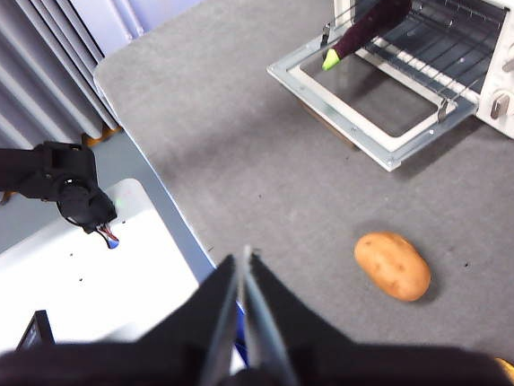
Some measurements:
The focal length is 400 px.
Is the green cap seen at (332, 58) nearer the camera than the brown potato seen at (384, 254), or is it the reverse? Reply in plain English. Comparing the green cap seen at (332, 58) with the brown potato seen at (384, 254), the nearer to the camera is the brown potato.
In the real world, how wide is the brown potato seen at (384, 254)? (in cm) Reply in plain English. The true width of the brown potato seen at (384, 254) is 6.1 cm.
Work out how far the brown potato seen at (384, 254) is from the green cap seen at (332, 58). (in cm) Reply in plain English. The vector from the brown potato seen at (384, 254) to the green cap seen at (332, 58) has a length of 29.9 cm.
